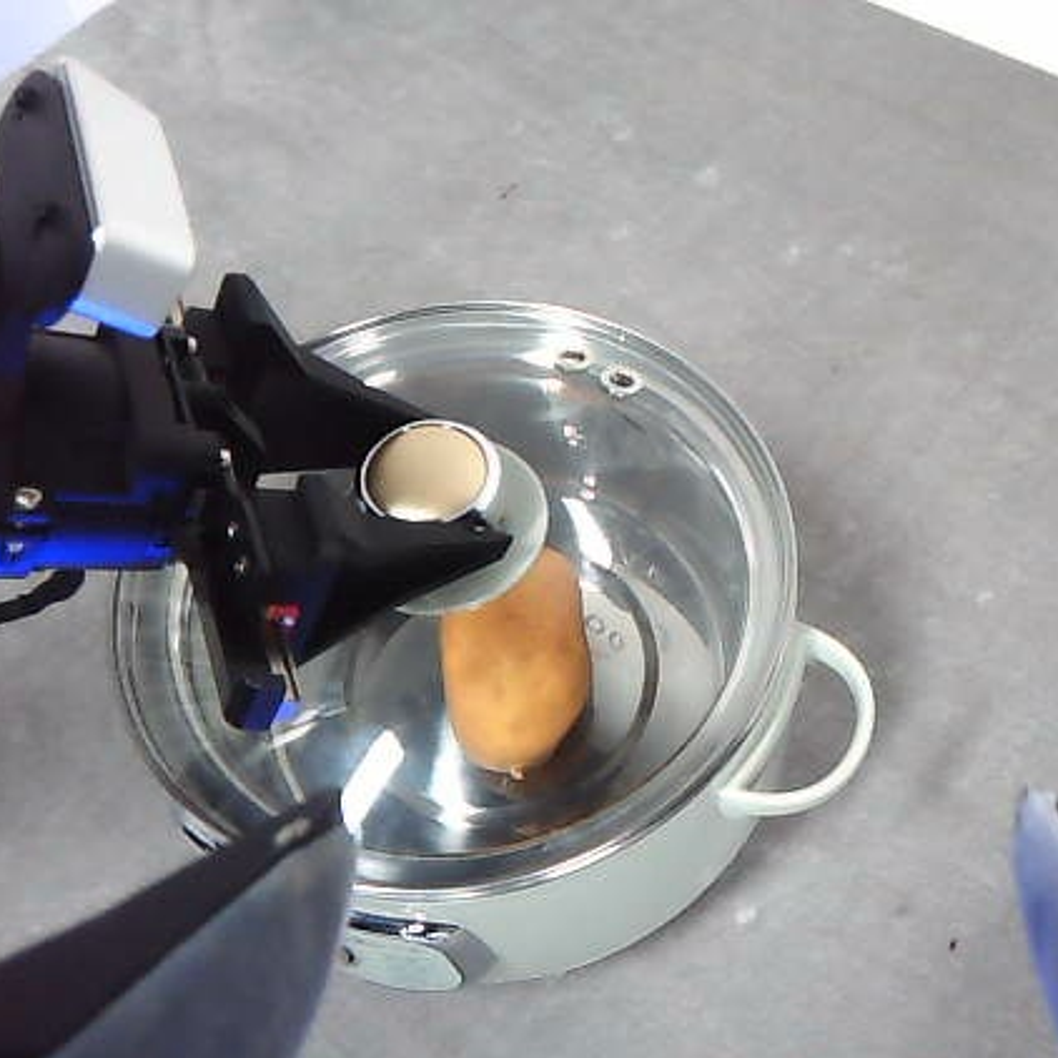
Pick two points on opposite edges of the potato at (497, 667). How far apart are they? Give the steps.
Real size ≈ 5.4 cm
Edge pixels: (444, 675), (588, 654)
Apparent size = √((588 − 444)² + (675 − 654)²) = 146 px
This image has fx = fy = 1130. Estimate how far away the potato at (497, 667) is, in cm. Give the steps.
Depth = focal length × real size / apparent size = 1130 × 5.4 / 146 = 41.8 cm
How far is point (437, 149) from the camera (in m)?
0.702
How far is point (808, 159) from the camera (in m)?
0.692
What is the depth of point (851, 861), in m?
0.486
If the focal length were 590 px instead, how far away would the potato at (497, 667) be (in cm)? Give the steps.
Depth = focal length × real size / apparent size = 590 × 5.4 / 146 = 21.8 cm
